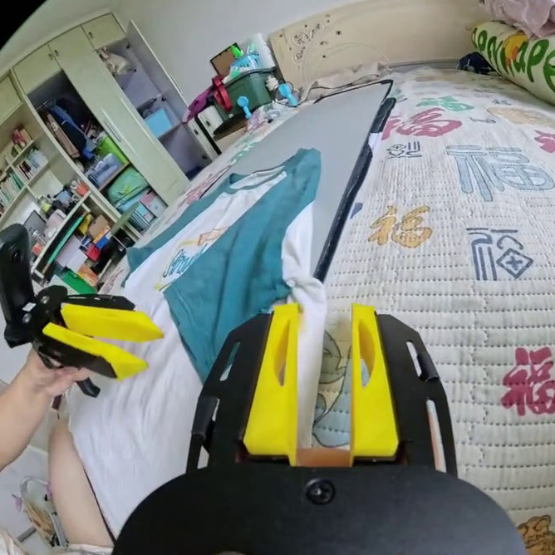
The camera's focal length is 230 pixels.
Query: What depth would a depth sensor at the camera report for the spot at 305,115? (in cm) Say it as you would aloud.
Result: One hundred twenty-two centimetres
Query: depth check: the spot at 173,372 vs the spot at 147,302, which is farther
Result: The spot at 147,302
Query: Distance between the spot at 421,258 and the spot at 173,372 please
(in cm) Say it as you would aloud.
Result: Thirty-nine centimetres
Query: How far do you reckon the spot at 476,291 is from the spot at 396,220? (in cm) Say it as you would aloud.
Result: Seventeen centimetres
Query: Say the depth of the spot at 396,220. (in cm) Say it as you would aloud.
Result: Thirty-three centimetres
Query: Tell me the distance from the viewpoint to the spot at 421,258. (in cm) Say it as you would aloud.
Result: Twenty-six centimetres
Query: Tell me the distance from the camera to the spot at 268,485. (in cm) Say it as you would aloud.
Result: Four centimetres
